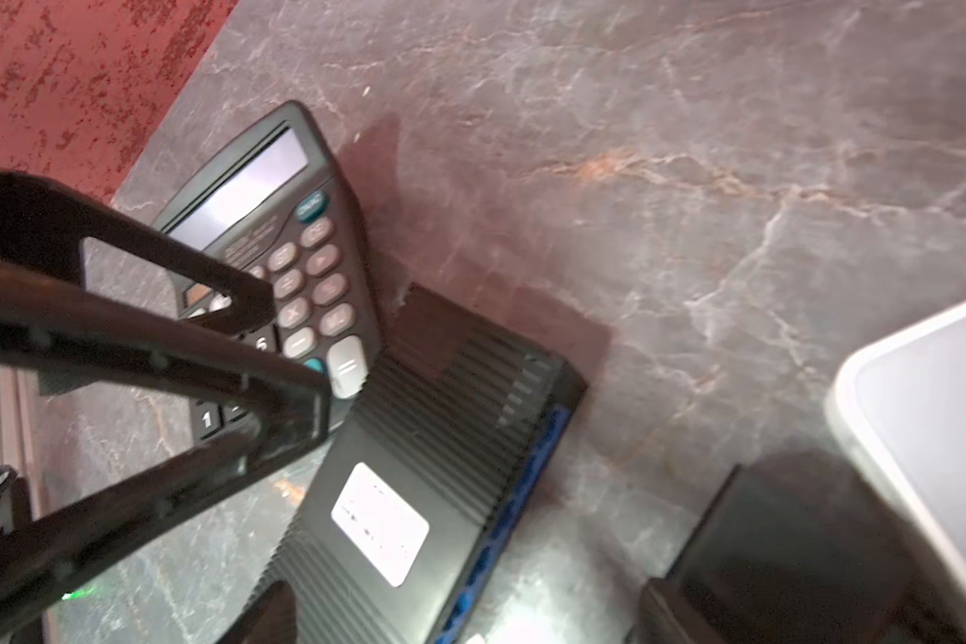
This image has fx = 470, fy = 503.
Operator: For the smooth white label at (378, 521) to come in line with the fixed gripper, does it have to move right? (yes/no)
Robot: yes
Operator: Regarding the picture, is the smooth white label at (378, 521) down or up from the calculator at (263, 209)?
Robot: down
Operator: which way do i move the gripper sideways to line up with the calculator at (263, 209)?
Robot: left
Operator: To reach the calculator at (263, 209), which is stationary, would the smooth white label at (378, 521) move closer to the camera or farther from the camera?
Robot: farther
